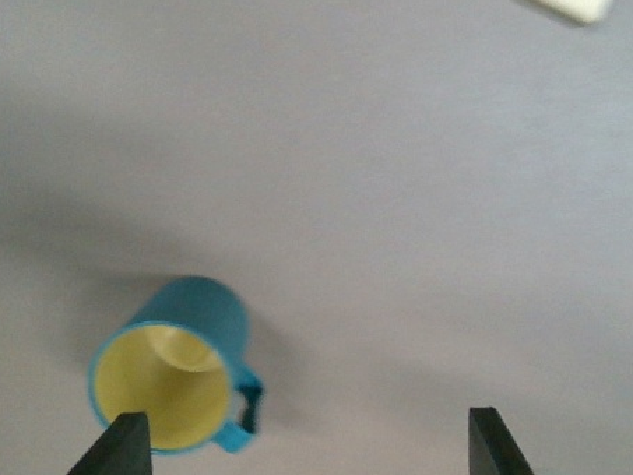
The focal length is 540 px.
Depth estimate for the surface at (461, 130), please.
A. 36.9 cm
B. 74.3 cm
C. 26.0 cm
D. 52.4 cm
A.

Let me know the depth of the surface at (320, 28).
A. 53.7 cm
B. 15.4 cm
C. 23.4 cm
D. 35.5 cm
D.

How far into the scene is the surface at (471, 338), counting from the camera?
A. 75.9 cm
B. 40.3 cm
B.

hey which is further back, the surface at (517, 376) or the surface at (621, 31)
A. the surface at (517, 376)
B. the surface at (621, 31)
A.

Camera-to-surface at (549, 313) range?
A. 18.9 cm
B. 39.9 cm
B.

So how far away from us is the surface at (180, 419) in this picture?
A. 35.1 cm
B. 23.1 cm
A.

